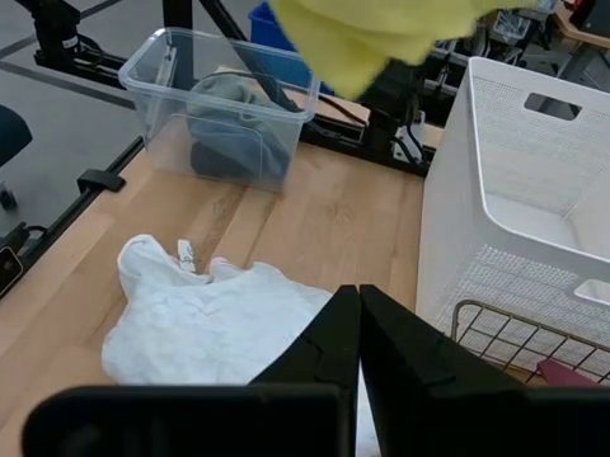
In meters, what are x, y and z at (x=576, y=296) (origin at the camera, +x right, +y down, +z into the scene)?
(0.250, 0.063, 0.370)

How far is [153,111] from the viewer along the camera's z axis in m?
0.555

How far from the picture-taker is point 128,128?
2168mm

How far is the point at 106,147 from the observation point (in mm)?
2022

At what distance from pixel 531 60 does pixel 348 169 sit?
2521mm

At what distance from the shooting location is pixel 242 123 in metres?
0.555

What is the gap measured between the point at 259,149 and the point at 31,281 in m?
0.328

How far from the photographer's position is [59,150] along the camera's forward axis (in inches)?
77.07

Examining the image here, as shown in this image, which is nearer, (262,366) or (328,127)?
(262,366)

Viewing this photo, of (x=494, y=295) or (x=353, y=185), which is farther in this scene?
(x=353, y=185)

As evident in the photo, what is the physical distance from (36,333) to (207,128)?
320 millimetres

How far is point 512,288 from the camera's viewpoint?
38.4cm

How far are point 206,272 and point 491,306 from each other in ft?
1.096

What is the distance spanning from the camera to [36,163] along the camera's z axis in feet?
6.136

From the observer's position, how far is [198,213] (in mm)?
595

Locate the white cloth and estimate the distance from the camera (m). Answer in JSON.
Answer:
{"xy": [214, 323], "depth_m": 0.385}

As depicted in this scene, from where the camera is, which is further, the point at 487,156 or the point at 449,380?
the point at 487,156

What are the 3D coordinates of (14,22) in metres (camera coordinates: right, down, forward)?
(-1.959, -1.394, 2.798)
